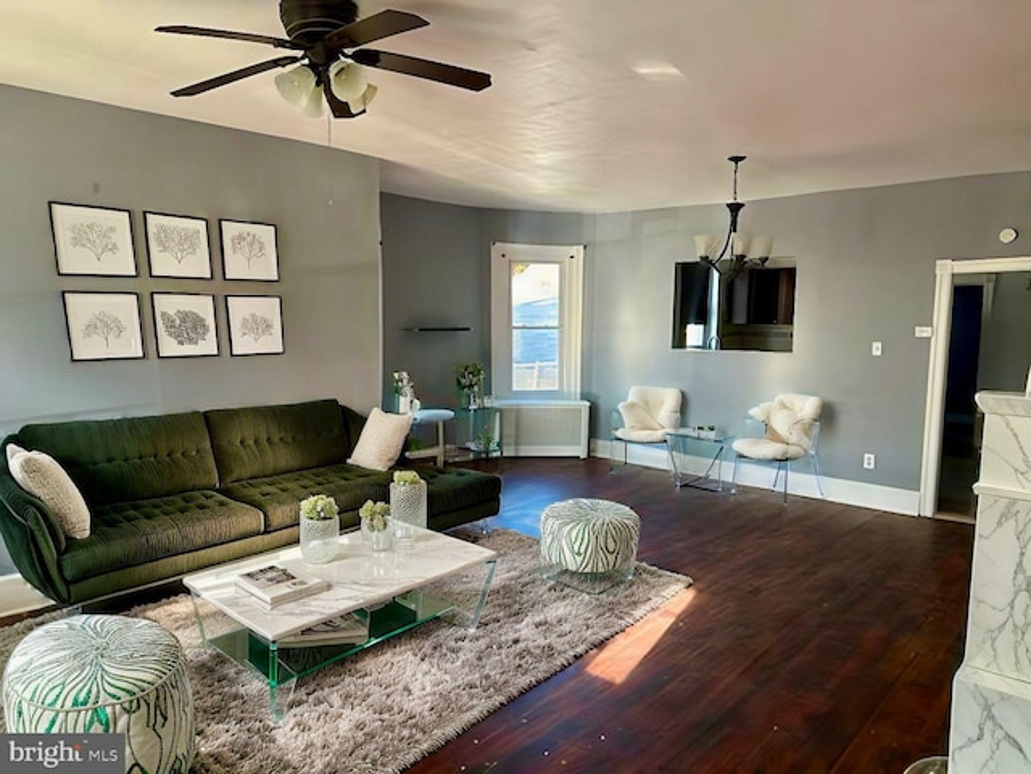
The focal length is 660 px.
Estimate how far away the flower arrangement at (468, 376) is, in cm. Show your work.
Opposite edges: (455, 376), (486, 376)
Actual size ~ 30.1 cm
Apparent size = 486 - 455 = 31 px
Depth = focal length * actual size / apparent size = 660 * 30.1 / 31 = 640.8 cm
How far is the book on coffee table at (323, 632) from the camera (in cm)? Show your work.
Opposite edges: (279, 641), (368, 635)
Actual size ~ 36.4 cm
Apparent size = sqrt((368 - 279)**2 + (641 - 635)**2) = 89 px
Depth = focal length * actual size / apparent size = 660 * 36.4 / 89 = 269.9 cm
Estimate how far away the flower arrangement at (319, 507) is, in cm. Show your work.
Opposite edges: (299, 508), (338, 508)
Actual size ~ 17.6 cm
Apparent size = 338 - 299 = 39 px
Depth = focal length * actual size / apparent size = 660 * 17.6 / 39 = 297.8 cm
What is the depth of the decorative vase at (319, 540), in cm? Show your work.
Opposite edges: (319, 519), (319, 564)
Actual size ~ 19.8 cm
Apparent size = 564 - 519 = 45 px
Depth = focal length * actual size / apparent size = 660 * 19.8 / 45 = 290.4 cm
